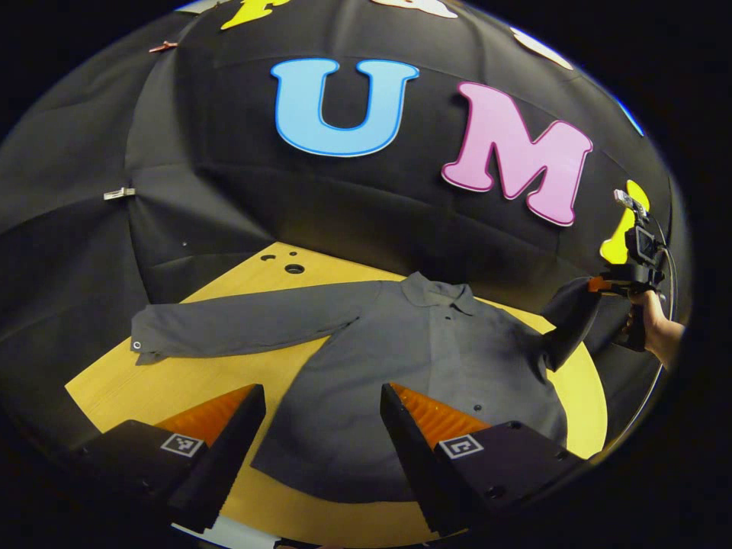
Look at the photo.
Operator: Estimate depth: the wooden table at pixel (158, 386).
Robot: I'd say 9.1 inches.
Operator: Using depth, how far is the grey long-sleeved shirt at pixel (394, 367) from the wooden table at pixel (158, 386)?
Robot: Looks like 15.6 inches.
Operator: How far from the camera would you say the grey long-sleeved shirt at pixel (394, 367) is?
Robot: About 15.5 inches.
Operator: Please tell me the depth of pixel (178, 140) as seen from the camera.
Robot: Pixel (178, 140) sits about 18.8 inches away.
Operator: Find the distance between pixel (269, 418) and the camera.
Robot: It's 10.1 inches away.
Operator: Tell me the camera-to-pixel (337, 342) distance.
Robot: Its depth is about 16.9 inches.
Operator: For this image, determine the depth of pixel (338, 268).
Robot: Maybe 28.2 inches.
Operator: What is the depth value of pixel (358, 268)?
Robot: Its depth is about 28.7 inches.
